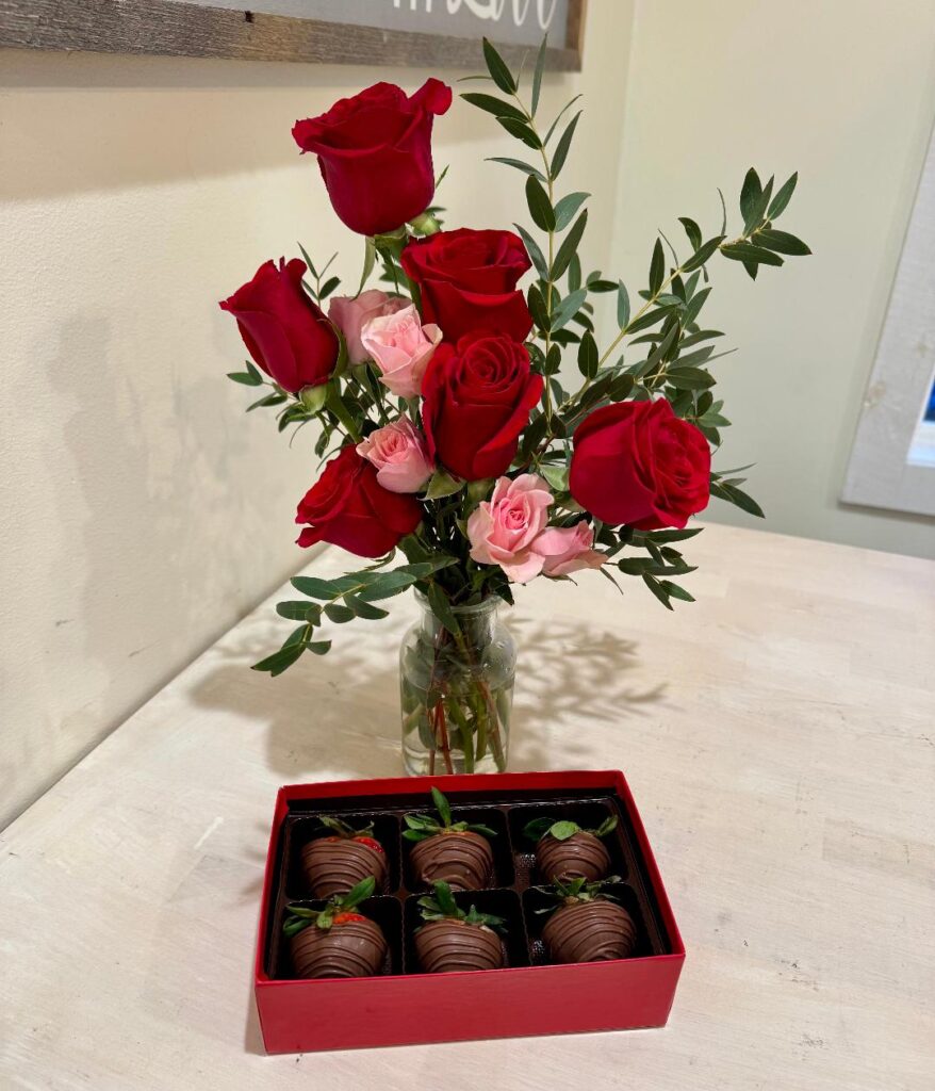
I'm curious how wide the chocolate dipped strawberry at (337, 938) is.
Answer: 4.4 centimeters
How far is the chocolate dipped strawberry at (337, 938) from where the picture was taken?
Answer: 77.6 centimeters
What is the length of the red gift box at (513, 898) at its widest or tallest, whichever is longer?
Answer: 23.4 centimeters
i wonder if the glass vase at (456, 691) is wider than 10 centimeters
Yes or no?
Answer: no
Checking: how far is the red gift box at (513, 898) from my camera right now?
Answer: 82.3 centimeters
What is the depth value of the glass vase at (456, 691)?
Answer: 91.7 centimeters
